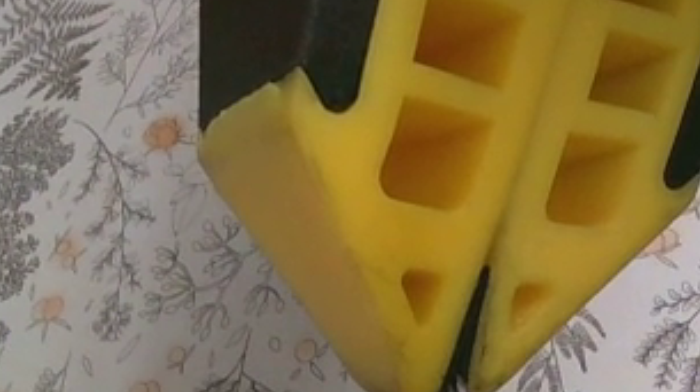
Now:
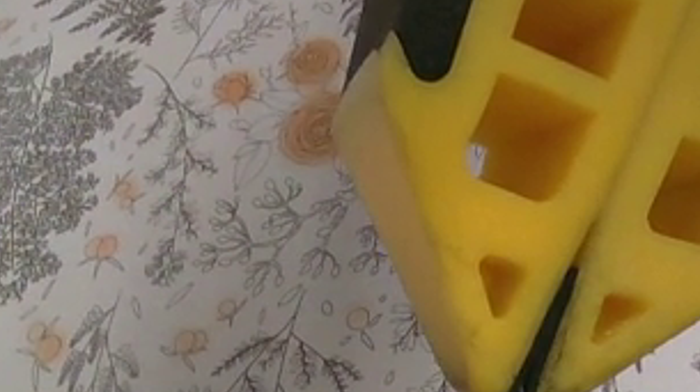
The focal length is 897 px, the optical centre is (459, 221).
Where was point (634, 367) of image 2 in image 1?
[578, 366]
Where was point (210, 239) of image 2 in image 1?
[153, 288]
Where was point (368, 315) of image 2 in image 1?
[315, 346]
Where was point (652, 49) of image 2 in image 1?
moved
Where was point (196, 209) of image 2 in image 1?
[137, 260]
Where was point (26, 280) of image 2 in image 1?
out of view
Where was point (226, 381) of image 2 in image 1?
out of view
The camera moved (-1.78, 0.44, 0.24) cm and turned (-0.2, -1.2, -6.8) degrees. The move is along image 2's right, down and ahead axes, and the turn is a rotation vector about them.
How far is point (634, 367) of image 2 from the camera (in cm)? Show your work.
Same point in image 1: (578, 366)
Lens distortion: small
Corrected for the turn = (578, 366) rotated by (0.2, 1.2, 6.8) degrees = (579, 377)
Parallax in x = 579 - 634 = -55 px
Pixels from centre = 579 - 459 = 120 px
Depth = (focal length * move right - pixels from centre * move ahead) / parallax = (897 * (-1.78) - 120 * 0.24) / (-55) = (-1596.66 - 28.8) / (-55) = -1625.46 / (-55) = 29.6 cm
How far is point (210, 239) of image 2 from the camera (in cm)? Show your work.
Same point in image 1: (153, 288)
Lens distortion: small
Corrected for the turn = (153, 288) rotated by (0.2, 1.2, 6.8) degrees = (168, 249)
Parallax in x = 168 - 210 = -42 px
Pixels from centre = 168 - 459 = -291 px
Depth = (focal length * move right - pixels from centre * move ahead) / parallax = (897 * (-1.78) - (-291) * 0.24) / (-42) = (-1596.66 - (-69.84)) / (-42) = -1526.82 / (-42) = 36.4 cm
